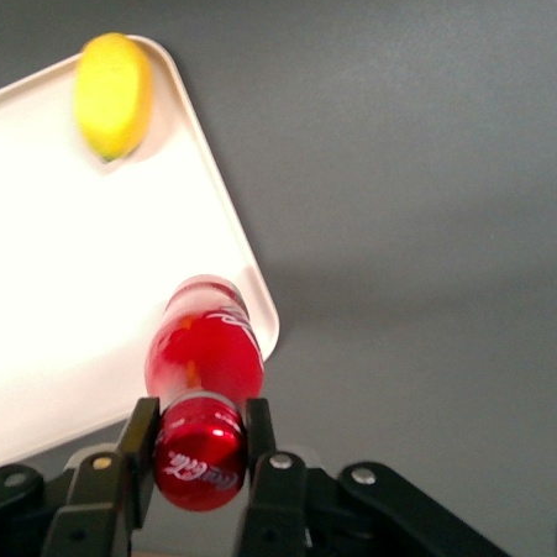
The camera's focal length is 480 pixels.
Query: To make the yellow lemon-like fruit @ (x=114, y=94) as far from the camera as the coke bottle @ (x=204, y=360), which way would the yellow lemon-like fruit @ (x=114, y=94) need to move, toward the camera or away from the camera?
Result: Toward the camera.
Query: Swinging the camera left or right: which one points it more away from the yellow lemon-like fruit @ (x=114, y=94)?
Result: Right.
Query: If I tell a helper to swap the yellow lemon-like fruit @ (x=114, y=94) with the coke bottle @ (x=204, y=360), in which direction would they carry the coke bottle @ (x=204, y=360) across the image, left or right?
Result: Left.
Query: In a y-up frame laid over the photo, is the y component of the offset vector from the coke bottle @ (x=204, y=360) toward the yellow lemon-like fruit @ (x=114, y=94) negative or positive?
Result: Positive.
